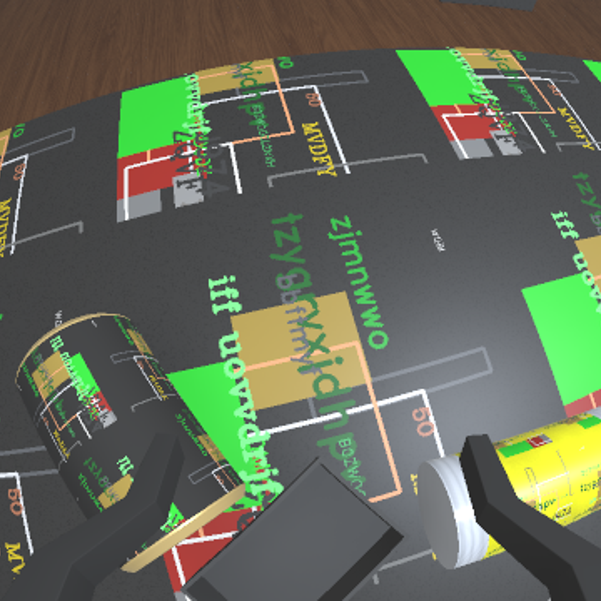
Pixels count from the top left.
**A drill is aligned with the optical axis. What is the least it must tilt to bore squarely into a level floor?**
21 degrees

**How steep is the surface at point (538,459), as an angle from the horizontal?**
33 degrees

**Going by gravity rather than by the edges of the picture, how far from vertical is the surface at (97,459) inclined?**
85 degrees

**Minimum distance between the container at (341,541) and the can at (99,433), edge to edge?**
1.2 cm

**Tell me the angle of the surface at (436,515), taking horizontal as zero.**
90 degrees

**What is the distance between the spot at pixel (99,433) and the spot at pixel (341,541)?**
13.7 cm

